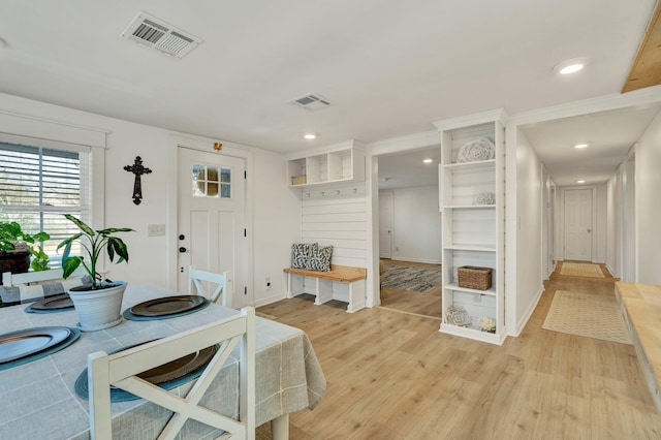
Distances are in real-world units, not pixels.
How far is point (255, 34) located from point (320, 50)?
378mm

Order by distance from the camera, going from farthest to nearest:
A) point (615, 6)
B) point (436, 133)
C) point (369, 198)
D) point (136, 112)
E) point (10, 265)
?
point (369, 198) → point (436, 133) → point (136, 112) → point (10, 265) → point (615, 6)

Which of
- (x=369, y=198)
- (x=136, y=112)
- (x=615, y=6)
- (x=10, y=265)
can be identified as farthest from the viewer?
(x=369, y=198)

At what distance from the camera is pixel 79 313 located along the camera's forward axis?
1.34 m

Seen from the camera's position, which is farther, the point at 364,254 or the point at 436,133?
the point at 364,254

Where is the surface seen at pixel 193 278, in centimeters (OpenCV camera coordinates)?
(-94, 40, 220)

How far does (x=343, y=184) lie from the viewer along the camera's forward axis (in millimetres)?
4562

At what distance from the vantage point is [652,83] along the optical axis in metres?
2.33

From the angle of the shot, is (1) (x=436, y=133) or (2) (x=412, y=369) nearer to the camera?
(2) (x=412, y=369)

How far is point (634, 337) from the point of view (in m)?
1.02

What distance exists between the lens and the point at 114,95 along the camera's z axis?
2.55m

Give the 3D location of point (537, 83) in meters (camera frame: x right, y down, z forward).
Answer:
(1.53, -1.01, 2.36)

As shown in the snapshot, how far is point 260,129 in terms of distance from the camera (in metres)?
3.52

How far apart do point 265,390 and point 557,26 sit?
7.32ft

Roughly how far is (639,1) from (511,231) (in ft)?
6.75

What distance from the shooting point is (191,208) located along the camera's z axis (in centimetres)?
376

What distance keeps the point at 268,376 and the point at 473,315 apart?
2924mm

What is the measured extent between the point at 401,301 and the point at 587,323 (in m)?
2.16

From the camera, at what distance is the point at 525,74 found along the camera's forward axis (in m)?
2.22

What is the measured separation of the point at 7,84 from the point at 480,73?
340 cm

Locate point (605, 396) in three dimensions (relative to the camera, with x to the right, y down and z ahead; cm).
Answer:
(189, 121, 220)

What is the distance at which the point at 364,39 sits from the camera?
1.77m

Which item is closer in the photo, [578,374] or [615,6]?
[615,6]
